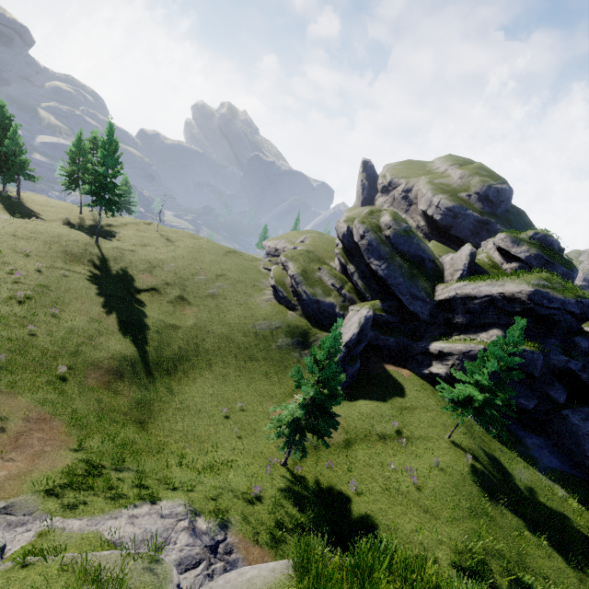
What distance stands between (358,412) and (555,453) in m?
17.4

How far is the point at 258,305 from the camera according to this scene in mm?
38688

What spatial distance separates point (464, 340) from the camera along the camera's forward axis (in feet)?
89.4

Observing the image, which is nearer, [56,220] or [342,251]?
[342,251]

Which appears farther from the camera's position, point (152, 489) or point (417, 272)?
point (417, 272)

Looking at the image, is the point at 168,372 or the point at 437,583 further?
the point at 168,372

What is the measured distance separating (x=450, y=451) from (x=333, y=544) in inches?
480

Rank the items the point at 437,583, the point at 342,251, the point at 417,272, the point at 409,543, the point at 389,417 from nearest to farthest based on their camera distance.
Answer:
the point at 437,583 < the point at 409,543 < the point at 389,417 < the point at 417,272 < the point at 342,251

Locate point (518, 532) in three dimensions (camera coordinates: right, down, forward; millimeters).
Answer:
(12829, 13619, 16859)

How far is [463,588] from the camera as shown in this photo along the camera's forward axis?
618 cm

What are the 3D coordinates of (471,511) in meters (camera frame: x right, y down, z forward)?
(10.62, 12.99, 17.66)

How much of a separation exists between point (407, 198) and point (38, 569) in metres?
67.6

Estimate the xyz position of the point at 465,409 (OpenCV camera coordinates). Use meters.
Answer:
(12.06, 8.16, 20.81)

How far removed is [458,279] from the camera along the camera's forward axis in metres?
32.3

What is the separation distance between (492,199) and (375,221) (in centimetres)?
3016

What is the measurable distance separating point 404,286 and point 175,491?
27.8 m

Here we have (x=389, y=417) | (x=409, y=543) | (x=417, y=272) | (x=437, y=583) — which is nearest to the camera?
(x=437, y=583)

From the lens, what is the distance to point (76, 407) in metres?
18.3

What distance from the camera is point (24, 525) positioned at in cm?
1029

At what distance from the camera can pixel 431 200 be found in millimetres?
53844

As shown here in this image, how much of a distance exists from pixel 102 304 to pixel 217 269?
18.6 m

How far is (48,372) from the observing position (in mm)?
19359

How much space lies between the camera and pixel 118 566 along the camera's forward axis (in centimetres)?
763
